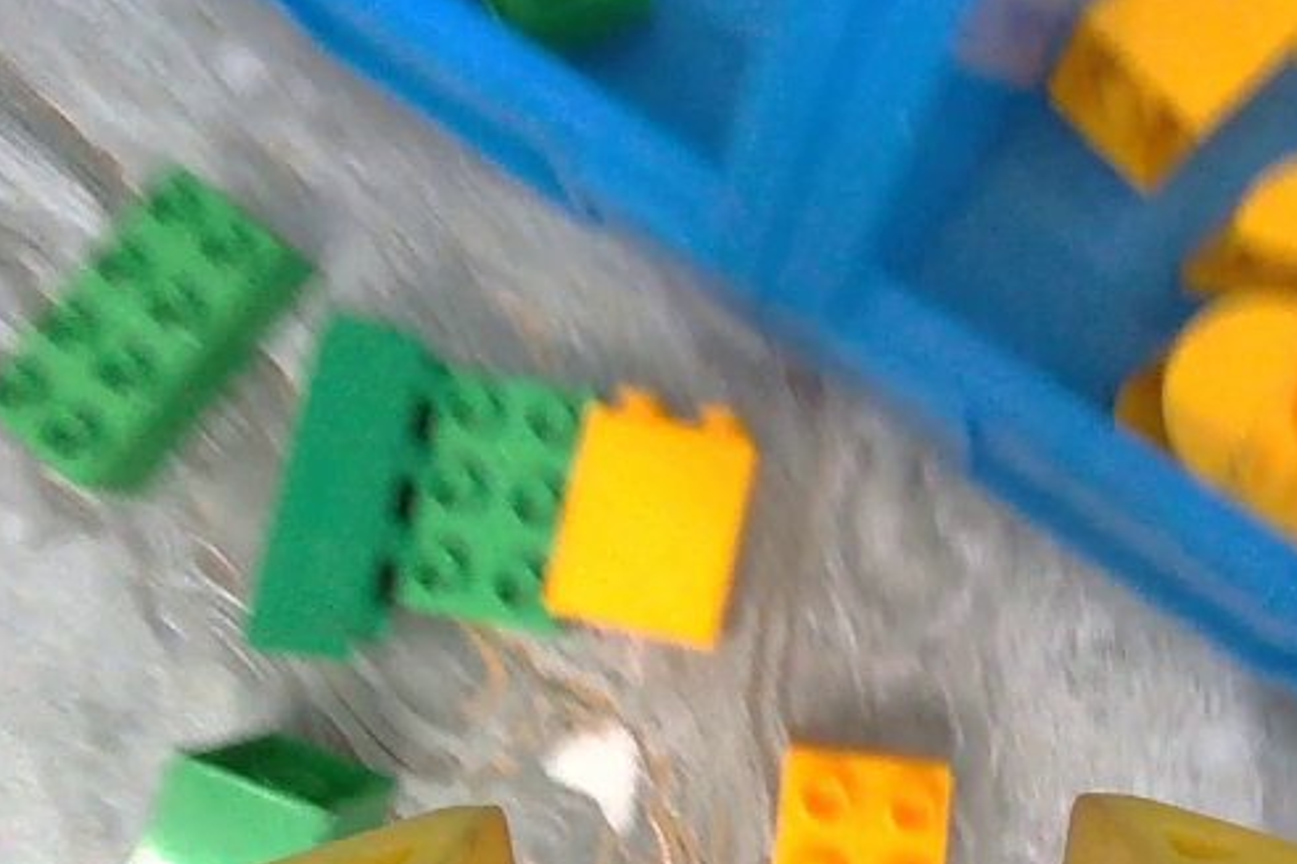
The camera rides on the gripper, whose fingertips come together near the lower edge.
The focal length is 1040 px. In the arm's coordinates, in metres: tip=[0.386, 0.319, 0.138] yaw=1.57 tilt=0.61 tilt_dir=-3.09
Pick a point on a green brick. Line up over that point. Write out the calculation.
Green brick: at (503, 434)
Where the gripper would land: (807, 740)
Error right in the image ≈ -0.059 m
Error up in the image ≈ 0.059 m
Image right, in the arm's axes = (cos(yaw), sin(yaw)) = (cos(1.57), sin(1.57)) = (0.001, 1.000)
Image up, in the arm's axes = (-sin(yaw), cos(yaw)) = (-1.000, 0.001)
Move = error right × image right + error up × image up = -0.059 × (0.001, 1.000) + 0.059 × (-1.000, 0.001) = (-0.059, -0.059) m
Target = tip + move = (0.386, 0.319) + (-0.059, -0.059) = (0.327, 0.260) m
Length of the move = √((-0.059)² + (-0.059)²) = 0.083 m
Lined up before moving (within 0.02 m)? 0.083 ≥ 0.02, so no
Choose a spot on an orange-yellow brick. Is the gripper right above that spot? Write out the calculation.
Orange-yellow brick: at (862, 823)
Where the gripper would land: (807, 740)
Error right in the image ≈ 0.010 m
Error up in the image ≈ -0.015 m
Image right, in the arm's axes = (cos(yaw), sin(yaw)) = (cos(1.57), sin(1.57)) = (0.001, 1.000)
Image up, in the arm's axes = (-sin(yaw), cos(yaw)) = (-1.000, 0.001)
Move = error right × image right + error up × image up = 0.010 × (0.001, 1.000) + (-0.015) × (-1.000, 0.001) = (0.015, 0.010) m
Target = tip + move = (0.386, 0.319) + (0.015, 0.010) = (0.401, 0.329) m
Length of the move = √(0.015² + 0.010²) = 0.018 m
Lined up (within 0.02 m)? 0.018 < 0.02, so yes
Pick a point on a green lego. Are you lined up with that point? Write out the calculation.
Green lego: at (162, 315)
Where the gripper would land: (807, 740)
Error right in the image ≈ -0.129 m
Error up in the image ≈ 0.085 m
Image right, in the arm's axes = (cos(yaw), sin(yaw)) = (cos(1.57), sin(1.57)) = (0.001, 1.000)
Image up, in the arm's axes = (-sin(yaw), cos(yaw)) = (-1.000, 0.001)
Move = error right × image right + error up × image up = -0.129 × (0.001, 1.000) + 0.085 × (-1.000, 0.001) = (-0.085, -0.129) m
Target = tip + move = (0.386, 0.319) + (-0.085, -0.129) = (0.301, 0.190) m
Length of the move = √((-0.085)² + (-0.129)²) = 0.154 m
Lined up (within 0.02 m)? 0.154 ≥ 0.02, so no
